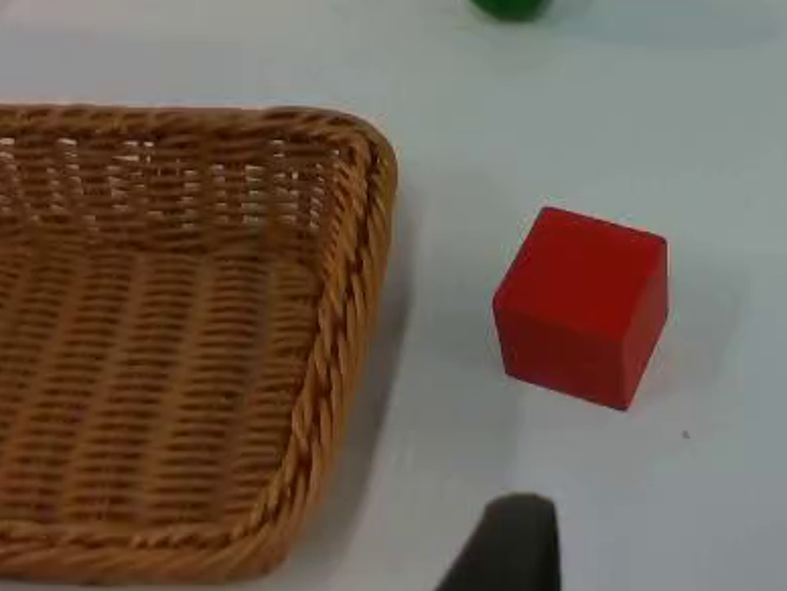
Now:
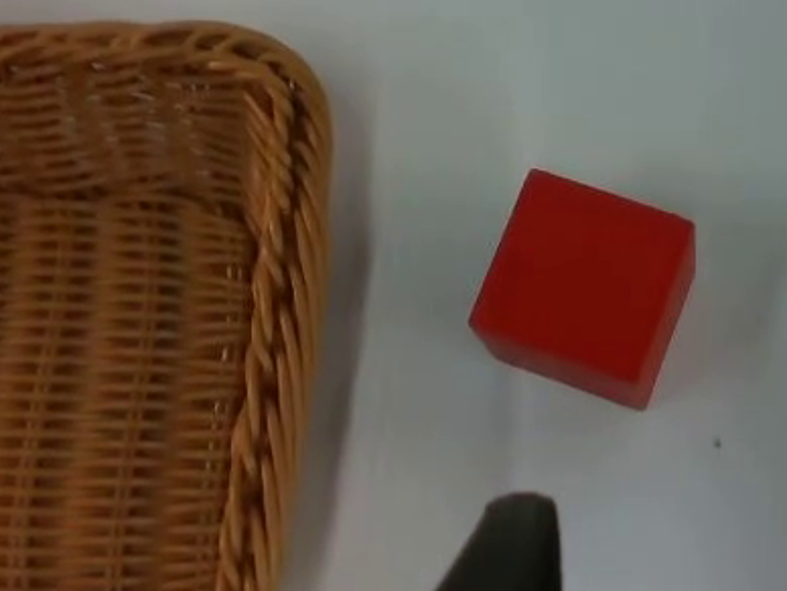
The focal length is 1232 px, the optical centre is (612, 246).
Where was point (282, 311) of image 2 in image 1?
[354, 276]
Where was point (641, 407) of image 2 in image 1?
[624, 407]
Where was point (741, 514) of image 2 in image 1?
[704, 487]
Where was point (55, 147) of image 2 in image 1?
[177, 207]
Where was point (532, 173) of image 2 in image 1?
[544, 209]
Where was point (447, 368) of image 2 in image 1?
[467, 382]
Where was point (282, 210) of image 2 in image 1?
[359, 216]
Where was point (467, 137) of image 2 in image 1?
[492, 228]
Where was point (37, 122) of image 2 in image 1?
[170, 183]
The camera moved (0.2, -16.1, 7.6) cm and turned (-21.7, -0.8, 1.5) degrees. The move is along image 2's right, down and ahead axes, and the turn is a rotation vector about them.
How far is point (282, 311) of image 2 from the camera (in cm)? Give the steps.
In image 1: (354, 276)
Lens distortion: small
Without the rotation = (354, 276) rotated by (21.7, 0.8, -1.5) degrees = (351, -202)
Parallax in y = -202 − 311 = -513 px
Pixels from centre = -202 − 246 = -448 px
Depth = (focal length × move down − pixels from centre × move ahead) ÷ parallax = (1232 × (-16.1) − (-448) × 7.6) ÷ (-513) = (-19835.2 − (-3404.8)) ÷ (-513) = -16430.4 ÷ (-513) = 32.0 cm
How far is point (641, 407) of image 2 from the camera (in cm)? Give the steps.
In image 1: (624, 407)
Lens distortion: small
Without the rotation = (624, 407) rotated by (21.7, 0.8, -1.5) degrees = (640, -68)
Parallax in y = -68 − 407 = -475 px
Pixels from centre = -68 − 246 = -314 px
Depth = (focal length × move down − pixels from centre × move ahead) ÷ parallax = (1232 × (-16.1) − (-314) × 7.6) ÷ (-475) = (-19835.2 − (-2386.4)) ÷ (-475) = -17448.8 ÷ (-475) = 36.7 cm
